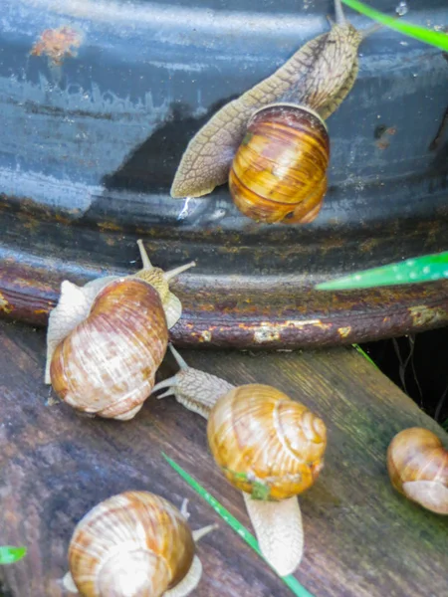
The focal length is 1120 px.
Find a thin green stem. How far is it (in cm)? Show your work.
Location: (234, 523)
Opposite edges: (162, 452), (306, 595)
Apparent span = sqrt((306 - 162)**2 + (595 - 452)**2) = 203 px
Actual span ~ 5.8 cm
Depth = focal length * actual span / apparent span = 1120 * 5.8 / 203 = 32.0 cm
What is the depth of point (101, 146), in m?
0.38
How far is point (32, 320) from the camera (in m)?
0.40
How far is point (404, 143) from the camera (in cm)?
38.2
